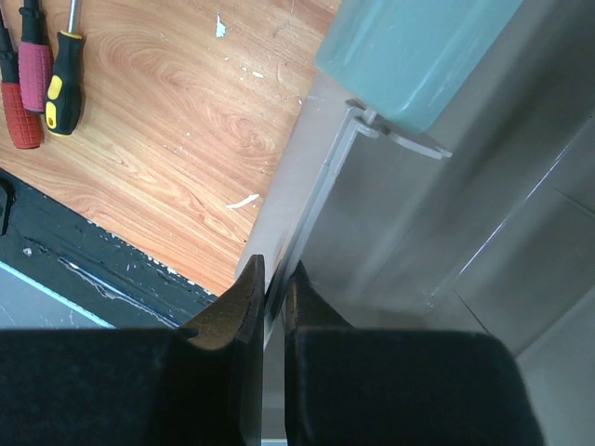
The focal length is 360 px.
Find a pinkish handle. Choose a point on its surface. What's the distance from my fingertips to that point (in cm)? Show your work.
Where the fingertips would meet: at (279, 268), depth ≈ 14.9 cm
Pinkish handle: at (35, 60), depth ≈ 28.9 cm
Forward = object depth − fingertip depth = 28.9 − 14.9 = 14.0 cm
Right of the fingertips ≈ -20.3 cm
Down from the fingertips ≈ -14.9 cm
Total distance = √(forward² + right² + down²) = √(14.0² + (-20.3)² + (-14.9)²) = 28.8 cm
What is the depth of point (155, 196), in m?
0.339
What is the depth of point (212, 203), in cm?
33.0
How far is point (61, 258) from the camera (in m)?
0.393
